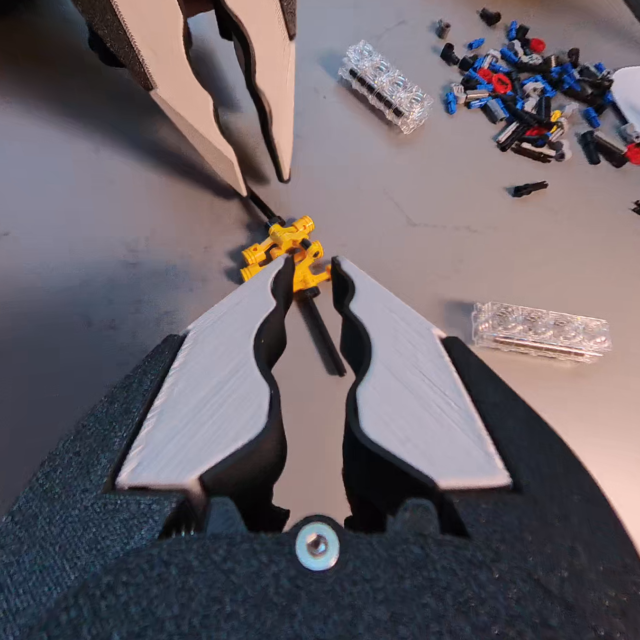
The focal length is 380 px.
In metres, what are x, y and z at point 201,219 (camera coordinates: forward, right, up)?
(0.209, -0.066, 0.057)

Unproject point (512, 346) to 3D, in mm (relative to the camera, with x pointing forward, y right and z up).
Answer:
(201, 100, -13)

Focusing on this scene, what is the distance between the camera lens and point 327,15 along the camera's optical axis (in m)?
0.271

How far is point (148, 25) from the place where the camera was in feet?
0.495

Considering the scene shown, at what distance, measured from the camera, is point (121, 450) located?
0.069 meters

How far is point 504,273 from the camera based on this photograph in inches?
8.84

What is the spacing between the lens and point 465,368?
8.8cm

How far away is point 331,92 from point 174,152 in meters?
0.112

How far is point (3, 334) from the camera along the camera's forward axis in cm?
17.8

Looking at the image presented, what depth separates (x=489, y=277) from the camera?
0.730 ft

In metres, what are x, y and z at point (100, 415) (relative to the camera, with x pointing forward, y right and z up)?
(0.076, -0.043, -0.018)

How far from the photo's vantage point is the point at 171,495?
0.209 feet

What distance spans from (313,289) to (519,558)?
15.4 centimetres

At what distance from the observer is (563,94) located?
0.911 ft

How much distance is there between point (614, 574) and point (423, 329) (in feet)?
0.188
